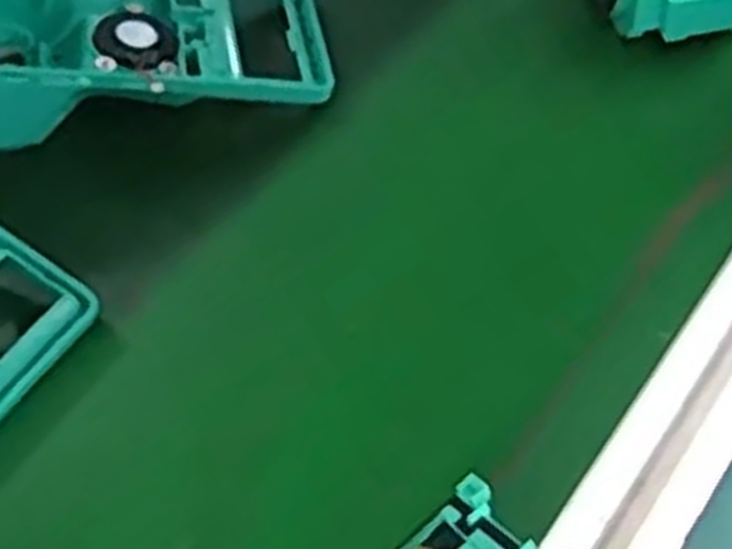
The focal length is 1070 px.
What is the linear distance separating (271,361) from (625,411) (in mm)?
132

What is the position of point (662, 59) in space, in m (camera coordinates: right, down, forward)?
(0.135, -0.097, 0.472)

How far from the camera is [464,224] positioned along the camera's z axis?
42.6 cm

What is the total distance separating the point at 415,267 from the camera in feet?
1.38

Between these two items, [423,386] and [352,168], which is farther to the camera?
[352,168]

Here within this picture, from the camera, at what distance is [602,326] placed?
391 mm

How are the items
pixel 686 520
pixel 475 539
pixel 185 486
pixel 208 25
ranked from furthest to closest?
pixel 208 25
pixel 185 486
pixel 686 520
pixel 475 539

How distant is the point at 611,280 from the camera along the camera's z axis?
0.40m

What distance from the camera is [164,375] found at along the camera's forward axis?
406 millimetres

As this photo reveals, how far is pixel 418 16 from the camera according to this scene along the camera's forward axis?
49.1 cm

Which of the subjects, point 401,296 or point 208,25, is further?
point 208,25

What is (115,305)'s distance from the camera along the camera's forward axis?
0.42 meters

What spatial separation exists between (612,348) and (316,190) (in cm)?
14.0

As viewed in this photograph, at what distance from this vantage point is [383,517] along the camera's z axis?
0.36 metres

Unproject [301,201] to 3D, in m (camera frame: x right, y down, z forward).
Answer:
(-0.025, -0.030, 0.444)

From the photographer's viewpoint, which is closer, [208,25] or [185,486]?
[185,486]

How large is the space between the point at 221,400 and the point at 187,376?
0.02m

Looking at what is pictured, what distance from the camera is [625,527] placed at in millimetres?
340

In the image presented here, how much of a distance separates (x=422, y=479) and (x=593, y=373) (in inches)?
2.82

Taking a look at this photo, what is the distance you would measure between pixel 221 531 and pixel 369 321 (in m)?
0.09

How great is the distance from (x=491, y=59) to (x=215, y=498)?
227 mm

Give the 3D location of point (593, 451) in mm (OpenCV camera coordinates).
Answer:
(78, 60, 358)

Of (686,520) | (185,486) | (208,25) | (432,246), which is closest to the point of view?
(686,520)
